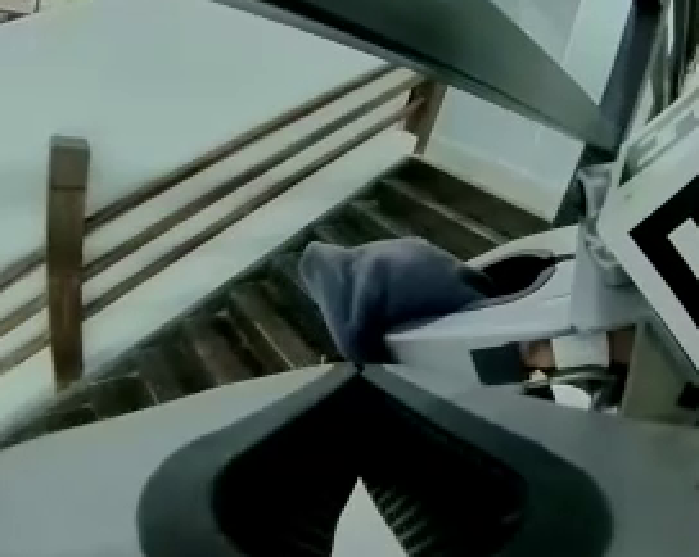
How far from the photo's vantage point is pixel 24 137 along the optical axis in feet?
3.48

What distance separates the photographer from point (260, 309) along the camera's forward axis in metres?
1.86

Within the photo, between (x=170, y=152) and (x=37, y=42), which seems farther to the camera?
(x=170, y=152)

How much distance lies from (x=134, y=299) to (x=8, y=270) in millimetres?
549

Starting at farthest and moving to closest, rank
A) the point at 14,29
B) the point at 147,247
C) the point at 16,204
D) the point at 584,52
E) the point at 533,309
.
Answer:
the point at 584,52 → the point at 147,247 → the point at 16,204 → the point at 14,29 → the point at 533,309

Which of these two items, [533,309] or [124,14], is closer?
[533,309]

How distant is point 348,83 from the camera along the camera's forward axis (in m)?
1.80

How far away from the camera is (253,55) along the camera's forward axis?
142.4cm

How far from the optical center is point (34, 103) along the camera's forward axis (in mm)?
1024

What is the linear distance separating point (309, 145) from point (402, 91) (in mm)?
689

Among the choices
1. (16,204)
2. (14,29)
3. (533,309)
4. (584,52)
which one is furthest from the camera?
(584,52)

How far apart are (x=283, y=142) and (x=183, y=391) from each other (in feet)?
4.07

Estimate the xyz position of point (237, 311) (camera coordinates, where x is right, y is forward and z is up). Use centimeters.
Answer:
(-52.6, 184.9, -16.9)

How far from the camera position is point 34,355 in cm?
150.3

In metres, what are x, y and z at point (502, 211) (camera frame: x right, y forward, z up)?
(0.800, 1.936, 0.327)

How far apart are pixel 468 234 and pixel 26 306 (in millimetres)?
1990

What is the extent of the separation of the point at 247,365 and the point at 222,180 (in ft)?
2.75

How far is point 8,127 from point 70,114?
8.75 inches

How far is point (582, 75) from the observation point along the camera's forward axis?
302.2 cm

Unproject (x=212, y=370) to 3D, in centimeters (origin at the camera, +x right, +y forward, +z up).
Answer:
(-58.3, 166.5, -41.1)

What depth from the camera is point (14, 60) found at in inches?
35.49

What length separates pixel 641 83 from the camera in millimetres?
335

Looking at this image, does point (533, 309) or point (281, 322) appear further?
point (281, 322)
